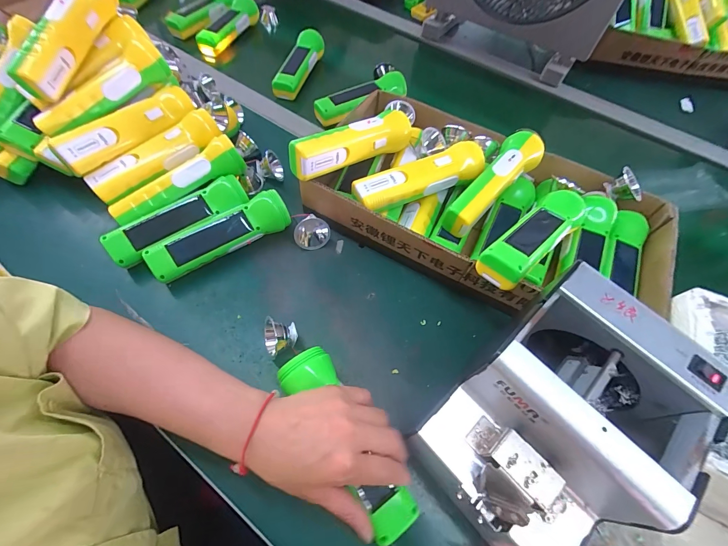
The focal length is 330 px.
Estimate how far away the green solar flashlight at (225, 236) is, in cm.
39.5
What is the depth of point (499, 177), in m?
0.379
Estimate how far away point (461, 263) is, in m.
0.348
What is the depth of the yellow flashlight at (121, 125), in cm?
40.6
